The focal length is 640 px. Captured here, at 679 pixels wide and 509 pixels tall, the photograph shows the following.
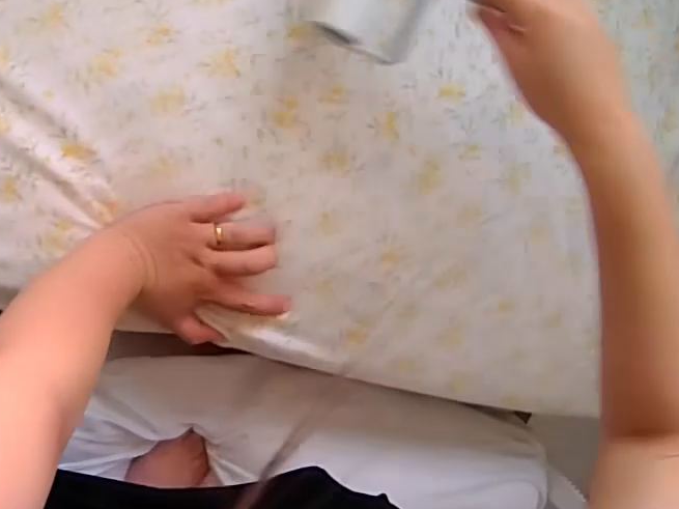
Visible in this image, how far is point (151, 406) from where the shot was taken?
627 mm

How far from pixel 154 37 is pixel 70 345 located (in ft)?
0.842

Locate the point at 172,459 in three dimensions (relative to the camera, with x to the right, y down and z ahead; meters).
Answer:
(-0.183, 0.236, 0.680)

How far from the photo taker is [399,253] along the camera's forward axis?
567 millimetres

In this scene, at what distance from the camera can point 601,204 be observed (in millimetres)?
374

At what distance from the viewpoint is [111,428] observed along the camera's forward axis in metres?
0.609

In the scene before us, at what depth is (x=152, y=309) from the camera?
510 mm

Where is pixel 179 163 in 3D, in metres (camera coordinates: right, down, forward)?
(-0.127, -0.073, 0.493)

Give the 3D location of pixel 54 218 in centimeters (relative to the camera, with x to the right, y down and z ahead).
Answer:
(-22.8, -3.0, 47.4)

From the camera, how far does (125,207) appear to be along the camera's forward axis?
1.623ft

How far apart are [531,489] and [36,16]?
798mm

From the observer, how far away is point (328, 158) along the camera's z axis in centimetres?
52.2

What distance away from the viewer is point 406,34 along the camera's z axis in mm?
445

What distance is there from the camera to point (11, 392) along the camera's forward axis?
259 millimetres
